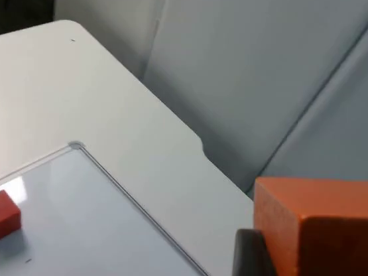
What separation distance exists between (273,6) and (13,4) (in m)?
1.871

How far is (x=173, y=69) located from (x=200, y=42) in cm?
12.0

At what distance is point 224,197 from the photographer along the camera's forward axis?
2.645 feet

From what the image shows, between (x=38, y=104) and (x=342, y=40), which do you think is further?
(x=38, y=104)

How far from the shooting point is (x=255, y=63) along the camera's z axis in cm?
77.3

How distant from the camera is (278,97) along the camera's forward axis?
0.762 metres

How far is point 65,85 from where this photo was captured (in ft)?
2.917

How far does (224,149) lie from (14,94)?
0.457m

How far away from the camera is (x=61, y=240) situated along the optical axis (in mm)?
644

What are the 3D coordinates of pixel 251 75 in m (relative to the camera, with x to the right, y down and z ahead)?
(0.132, -0.122, 0.790)

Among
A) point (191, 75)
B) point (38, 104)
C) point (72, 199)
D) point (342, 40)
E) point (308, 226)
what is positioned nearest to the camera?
point (308, 226)

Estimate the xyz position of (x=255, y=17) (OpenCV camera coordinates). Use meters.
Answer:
(0.129, -0.216, 0.736)

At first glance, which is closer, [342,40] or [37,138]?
[342,40]

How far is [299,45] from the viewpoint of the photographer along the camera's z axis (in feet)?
2.267

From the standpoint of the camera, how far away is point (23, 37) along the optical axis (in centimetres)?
95.1

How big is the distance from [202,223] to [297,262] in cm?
68.3

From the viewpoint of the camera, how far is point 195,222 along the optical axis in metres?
0.745

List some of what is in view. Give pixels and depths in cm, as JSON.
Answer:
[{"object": "orange cube", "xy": [331, 235], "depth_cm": 7.9}]
